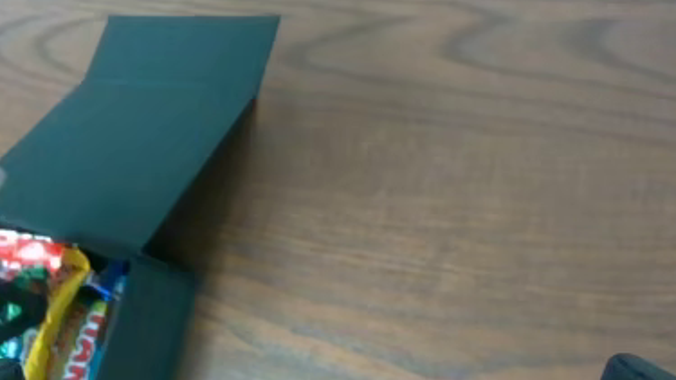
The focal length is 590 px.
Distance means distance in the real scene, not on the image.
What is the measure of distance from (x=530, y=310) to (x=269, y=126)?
0.809 ft

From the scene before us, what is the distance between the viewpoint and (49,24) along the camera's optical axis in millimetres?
624

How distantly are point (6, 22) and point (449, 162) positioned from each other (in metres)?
0.542

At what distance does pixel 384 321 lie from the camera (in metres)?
0.403

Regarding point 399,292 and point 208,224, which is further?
point 208,224

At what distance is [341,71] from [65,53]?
0.315 meters

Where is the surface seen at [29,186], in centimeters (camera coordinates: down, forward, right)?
(-0.3, 46.0, -25.0)

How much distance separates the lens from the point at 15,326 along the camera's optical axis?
34.6cm

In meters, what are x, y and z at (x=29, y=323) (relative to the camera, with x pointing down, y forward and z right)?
(0.084, 0.356, -0.194)

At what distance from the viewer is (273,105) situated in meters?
0.494

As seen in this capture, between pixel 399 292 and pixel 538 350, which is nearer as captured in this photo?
pixel 538 350

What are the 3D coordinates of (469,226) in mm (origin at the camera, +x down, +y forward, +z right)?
(25, 408, 90)

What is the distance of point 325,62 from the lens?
1.616ft

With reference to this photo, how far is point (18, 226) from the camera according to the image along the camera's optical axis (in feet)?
1.411

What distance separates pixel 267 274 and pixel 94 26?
34.9 cm

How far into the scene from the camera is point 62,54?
0.600m

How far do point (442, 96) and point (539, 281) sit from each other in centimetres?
15.4

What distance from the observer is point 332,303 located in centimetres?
41.9

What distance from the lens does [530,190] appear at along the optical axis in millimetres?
404

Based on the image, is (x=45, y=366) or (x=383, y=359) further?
(x=45, y=366)

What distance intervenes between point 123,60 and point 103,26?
6.1cm

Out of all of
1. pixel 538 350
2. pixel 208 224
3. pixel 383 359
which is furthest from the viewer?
pixel 208 224

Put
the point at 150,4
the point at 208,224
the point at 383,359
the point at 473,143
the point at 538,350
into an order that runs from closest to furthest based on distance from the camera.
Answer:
the point at 538,350
the point at 383,359
the point at 473,143
the point at 208,224
the point at 150,4
